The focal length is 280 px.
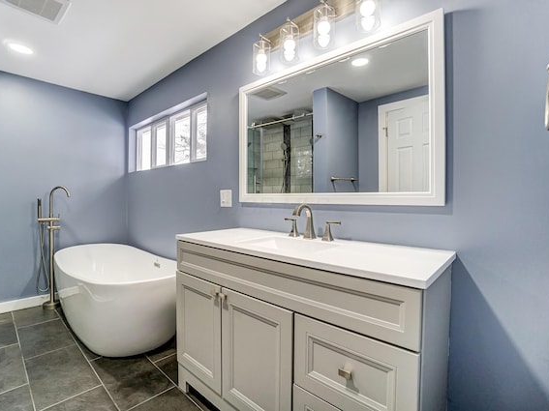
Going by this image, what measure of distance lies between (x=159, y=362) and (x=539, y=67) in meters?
2.44

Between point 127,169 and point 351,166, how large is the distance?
9.93 ft

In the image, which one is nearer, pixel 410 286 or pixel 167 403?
pixel 410 286

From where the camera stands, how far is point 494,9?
1080mm

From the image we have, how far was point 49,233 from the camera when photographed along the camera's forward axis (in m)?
2.81

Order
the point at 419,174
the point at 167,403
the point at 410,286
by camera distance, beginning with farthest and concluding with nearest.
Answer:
the point at 167,403 > the point at 419,174 > the point at 410,286

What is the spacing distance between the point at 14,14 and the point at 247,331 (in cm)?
244

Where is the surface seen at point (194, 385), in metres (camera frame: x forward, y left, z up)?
(1.51, 0.44, -0.97)

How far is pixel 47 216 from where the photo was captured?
289 cm

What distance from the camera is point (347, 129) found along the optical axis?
1486 mm

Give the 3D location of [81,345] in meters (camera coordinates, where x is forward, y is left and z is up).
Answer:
(2.05, 1.43, -1.04)

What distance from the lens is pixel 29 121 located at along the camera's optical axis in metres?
2.77

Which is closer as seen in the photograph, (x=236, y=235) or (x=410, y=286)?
(x=410, y=286)

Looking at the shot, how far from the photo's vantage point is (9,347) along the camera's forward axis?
6.57ft

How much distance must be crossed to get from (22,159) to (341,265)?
335 cm

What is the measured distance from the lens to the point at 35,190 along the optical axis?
9.23 feet

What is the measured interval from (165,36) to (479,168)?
2172mm

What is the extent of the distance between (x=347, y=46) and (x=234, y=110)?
0.92 metres

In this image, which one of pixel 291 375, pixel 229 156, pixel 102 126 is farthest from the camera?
pixel 102 126

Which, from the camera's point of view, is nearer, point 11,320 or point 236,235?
point 236,235

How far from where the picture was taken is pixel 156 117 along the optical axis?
3.04 metres

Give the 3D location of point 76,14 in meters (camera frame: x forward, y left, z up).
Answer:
(1.79, 1.28, 1.24)

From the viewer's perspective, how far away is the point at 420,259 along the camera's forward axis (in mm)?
1033
